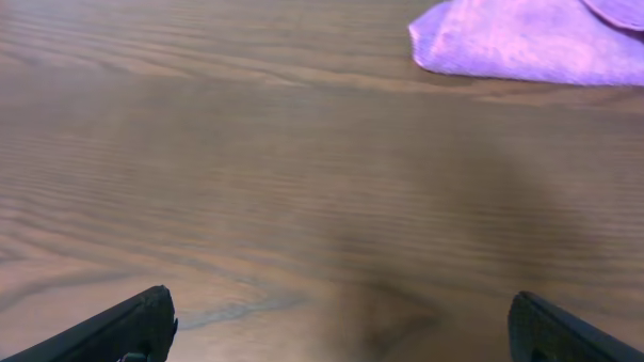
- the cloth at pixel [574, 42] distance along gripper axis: 22.4 centimetres.
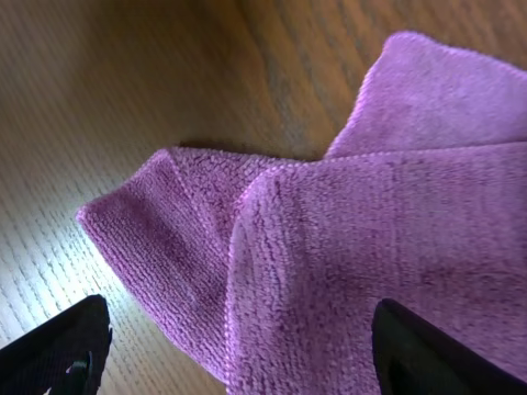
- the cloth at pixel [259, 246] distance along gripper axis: 4.6 centimetres.
